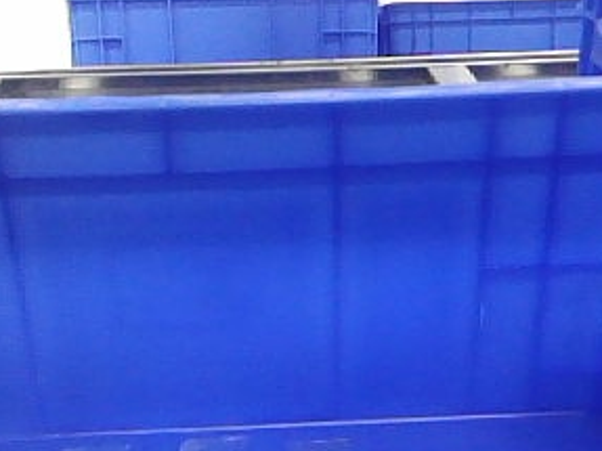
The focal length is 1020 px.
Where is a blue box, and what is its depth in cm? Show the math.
Pixel: (277, 13)
Endpoints: (73, 21), (377, 12)
Apparent size = sqrt((377 - 73)^2 + (21 - 12)^2) = 304 px
Physical size ≈ 34.8 cm
Distance from the camera = focal length * physical size / apparent size = 1020 * 34.8 / 304 = 116.8 cm
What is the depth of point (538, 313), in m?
0.442
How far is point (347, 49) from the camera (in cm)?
120.3
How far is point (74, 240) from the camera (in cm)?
41.8
